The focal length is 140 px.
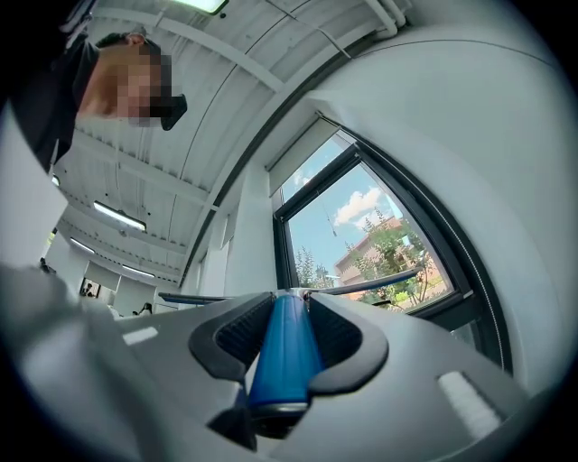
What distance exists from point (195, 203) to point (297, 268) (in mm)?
2076

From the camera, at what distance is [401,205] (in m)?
0.453

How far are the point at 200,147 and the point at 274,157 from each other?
3.207 feet

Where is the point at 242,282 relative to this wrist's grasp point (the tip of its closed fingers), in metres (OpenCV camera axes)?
(-0.226, 0.205, 0.471)

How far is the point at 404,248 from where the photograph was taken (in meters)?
0.468

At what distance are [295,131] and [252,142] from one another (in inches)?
19.51

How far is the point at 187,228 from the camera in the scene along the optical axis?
7.687ft

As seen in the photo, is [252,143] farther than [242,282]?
Yes

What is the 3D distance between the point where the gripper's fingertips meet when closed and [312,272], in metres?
0.691

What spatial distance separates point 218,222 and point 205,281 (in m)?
0.809

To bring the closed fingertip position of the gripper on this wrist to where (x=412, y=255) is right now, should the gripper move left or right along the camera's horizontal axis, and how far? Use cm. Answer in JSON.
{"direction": "right", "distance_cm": 47.7}

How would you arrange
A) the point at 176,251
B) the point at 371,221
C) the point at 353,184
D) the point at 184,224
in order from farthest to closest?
the point at 176,251 → the point at 184,224 → the point at 353,184 → the point at 371,221

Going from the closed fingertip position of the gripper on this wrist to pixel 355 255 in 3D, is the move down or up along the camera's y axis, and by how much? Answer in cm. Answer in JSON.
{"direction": "down", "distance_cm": 8.8}

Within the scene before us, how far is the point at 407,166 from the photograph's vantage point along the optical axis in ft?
1.211

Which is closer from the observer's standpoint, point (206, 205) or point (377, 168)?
point (377, 168)

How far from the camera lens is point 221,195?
1.770 metres

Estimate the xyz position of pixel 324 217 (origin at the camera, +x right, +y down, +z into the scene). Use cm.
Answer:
(19.2, -5.4, 82.7)

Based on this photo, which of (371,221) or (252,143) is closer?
(371,221)

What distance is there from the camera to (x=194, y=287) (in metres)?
2.329

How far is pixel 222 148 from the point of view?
4.667 feet

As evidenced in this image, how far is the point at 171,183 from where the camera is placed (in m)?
1.470

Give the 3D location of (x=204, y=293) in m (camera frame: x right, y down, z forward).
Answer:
(-0.852, 0.645, 1.098)

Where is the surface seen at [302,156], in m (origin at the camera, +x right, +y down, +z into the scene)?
(0.065, -0.527, 0.958)

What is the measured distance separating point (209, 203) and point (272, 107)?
148.4 centimetres

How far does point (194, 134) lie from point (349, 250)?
6.375 feet

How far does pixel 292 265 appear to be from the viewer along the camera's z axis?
0.795m

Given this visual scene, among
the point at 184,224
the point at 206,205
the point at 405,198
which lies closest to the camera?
the point at 405,198
